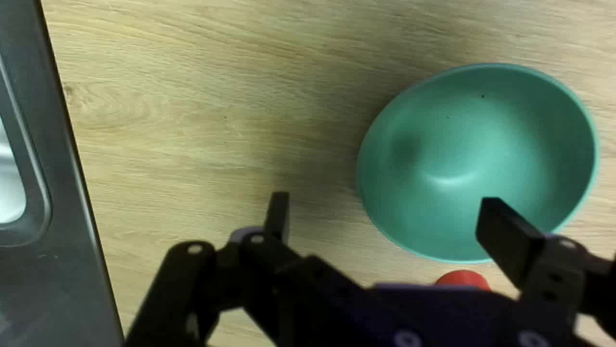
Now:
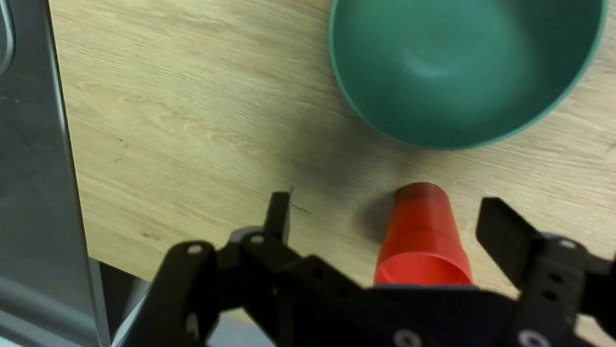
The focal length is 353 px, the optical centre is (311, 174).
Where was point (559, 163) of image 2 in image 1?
[584, 235]
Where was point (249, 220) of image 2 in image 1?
hidden
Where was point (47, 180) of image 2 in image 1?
[89, 320]
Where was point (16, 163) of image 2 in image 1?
[56, 309]
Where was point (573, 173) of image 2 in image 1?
[598, 242]
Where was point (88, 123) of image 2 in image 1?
[127, 265]
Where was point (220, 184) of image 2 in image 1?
hidden
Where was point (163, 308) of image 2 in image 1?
on the gripper
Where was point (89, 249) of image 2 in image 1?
out of view
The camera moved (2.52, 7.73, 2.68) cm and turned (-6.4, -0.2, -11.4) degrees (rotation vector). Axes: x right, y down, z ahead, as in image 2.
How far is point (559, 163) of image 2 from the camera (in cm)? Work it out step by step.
Same point in image 1: (584, 235)
Lens distortion: small
Without the rotation = (584, 235) rotated by (6.4, 0.2, 11.4) degrees = (567, 247)
Shift in y = 247 - 163 = 84 px
Pixels from centre = 247 - 174 = 73 px
Depth = (focal length × move down - pixels from centre × move ahead) / shift = (353 × 7.73 - 73 × 2.68) / 84 = (2728.69 - 195.64) / 84 = 2533.05 / 84 = 30.2 cm
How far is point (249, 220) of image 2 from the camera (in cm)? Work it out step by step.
Same point in image 1: hidden, so can't triangulate
Depth by eye ≈ 43.4 cm
